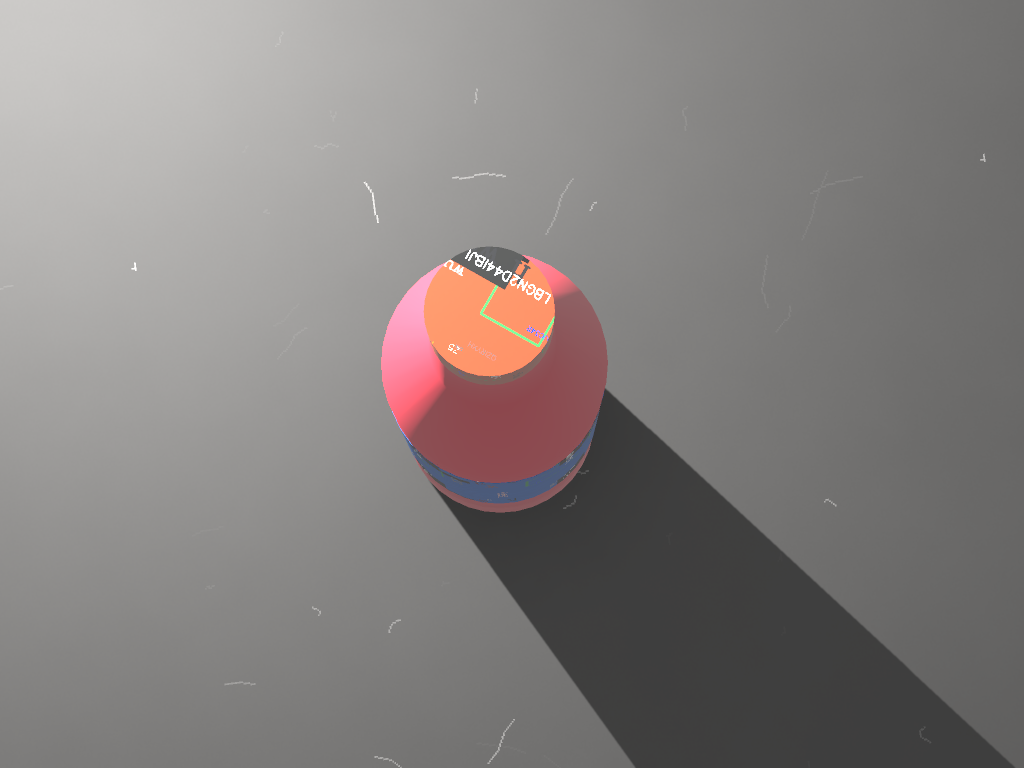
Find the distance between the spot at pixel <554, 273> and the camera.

roughly 26.6 inches

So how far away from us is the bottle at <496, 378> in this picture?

roughly 23.2 inches

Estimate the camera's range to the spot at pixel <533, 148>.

roughly 32.5 inches

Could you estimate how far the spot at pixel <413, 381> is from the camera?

roughly 25.8 inches

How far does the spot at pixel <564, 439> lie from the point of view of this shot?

roughly 26.4 inches

